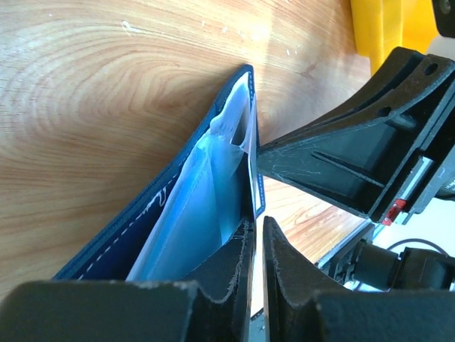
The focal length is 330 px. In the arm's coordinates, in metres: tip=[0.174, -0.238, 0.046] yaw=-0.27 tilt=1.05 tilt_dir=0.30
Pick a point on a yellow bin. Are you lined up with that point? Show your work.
Yellow bin: pixel (393, 22)
Where the gripper would land if lowered vertically: (217, 207)
Error right in the picture ≈ 0.176 m
Error up in the picture ≈ 0.093 m
Picture right, in the arm's axes = (cos(yaw), sin(yaw)) = (cos(-0.27), sin(-0.27)) = (0.964, -0.267)
Picture up, in the arm's axes = (-sin(yaw), cos(yaw)) = (0.267, 0.964)
Move = error right · picture right + error up · picture up = 0.176 · (0.964, -0.267) + 0.093 · (0.267, 0.964) = (0.194, 0.043) m
Goal = tip + move = (0.174, -0.238) + (0.194, 0.043) = (0.368, -0.195) m
Length of the move = √(0.194² + 0.043²) = 0.199 m
Lined up (within 0.02 m)? 0.199 ≥ 0.02, so no
